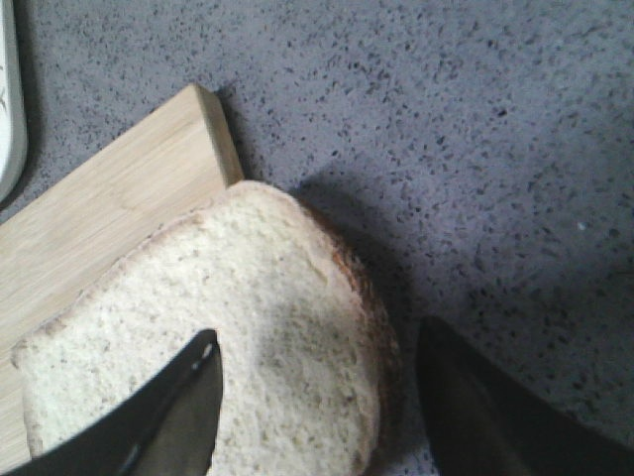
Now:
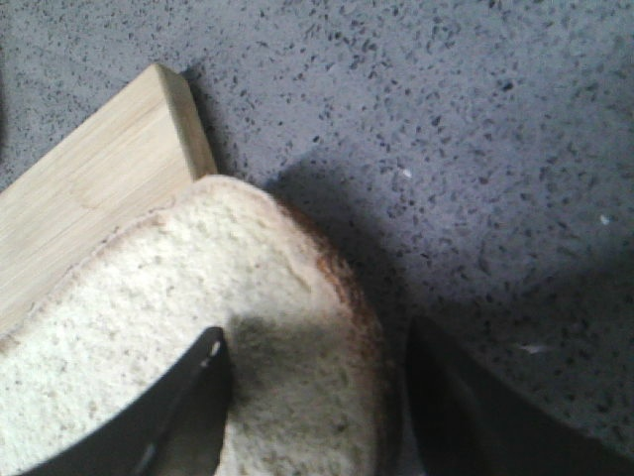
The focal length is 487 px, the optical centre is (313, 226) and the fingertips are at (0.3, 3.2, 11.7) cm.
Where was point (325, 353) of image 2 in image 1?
[337, 334]
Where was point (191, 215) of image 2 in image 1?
[226, 215]
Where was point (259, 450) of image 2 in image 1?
[278, 419]
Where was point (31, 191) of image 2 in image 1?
[71, 194]
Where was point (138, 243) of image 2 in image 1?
[179, 238]
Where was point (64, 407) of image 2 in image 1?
[106, 381]
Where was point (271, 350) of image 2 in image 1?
[291, 332]
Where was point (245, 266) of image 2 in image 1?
[270, 259]
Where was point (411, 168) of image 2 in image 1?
[418, 179]
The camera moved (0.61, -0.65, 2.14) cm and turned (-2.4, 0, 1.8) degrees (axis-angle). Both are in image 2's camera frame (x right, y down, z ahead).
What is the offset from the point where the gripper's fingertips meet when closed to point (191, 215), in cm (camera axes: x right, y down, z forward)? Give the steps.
Match in image 1: (226, 215)
Lens distortion: small
With the camera's turn undone = (226, 215) rotated by (2.4, 0, -1.8) degrees = (225, 197)
Parallax in x = 225 − 191 = 34 px
Pixels from centre = 225 − 313 = -88 px
Depth = (focal length × move right − pixels from centre × move ahead) / parallax = (487 × 0.61 − (-88) × 2.14) / 34 = (297.07 − (-188.32)) / 34 = 485.39 / 34 = 14.3 cm
Right of the camera = (x − centre x) × depth / focal length = (191 − 313) × 14.3 / 487 = -3.6 cm
Down from the camera = (y − centre y) × depth / focal length = (215 − 226) × 14.3 / 487 = -0.3 cm
From the fingertips = (right, down, depth) − fingertips = (-3.6, -0.3, 14.3) − (0.3, 3.2, 11.7) = (-3.9, -3.5, 2.6) cm
Would closing now pinch that exact spot? no
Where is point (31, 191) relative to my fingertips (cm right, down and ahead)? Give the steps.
Match in image 1: (71, 194)
Lens distortion: small
With the camera's turn undone = (71, 194) rotated by (2.4, 0, -1.8) degrees = (69, 181)
Parallax in x = 69 − 31 = 38 px
Pixels from centre = 69 − 313 = -244 px
Depth = (focal length × move right − pixels from centre × move ahead) / parallax = (487 × 0.61 − (-244) × 2.14) / 38 = (297.07 − (-522.16)) / 38 = 819.23 / 38 = 21.6 cm
Right of the camera = (x − centre x) × depth / focal length = (31 − 313) × 21.6 / 487 = -12.5 cm
Down from the camera = (y − centre y) × depth / focal length = (191 − 226) × 21.6 / 487 = -1.6 cm
From the fingertips = (right, down, depth) − fingertips = (-12.5, -1.6, 21.6) − (0.3, 3.2, 11.7) = (-12.8, -4.8, 9.9) cm
Would closing now pinch that exact spot? no
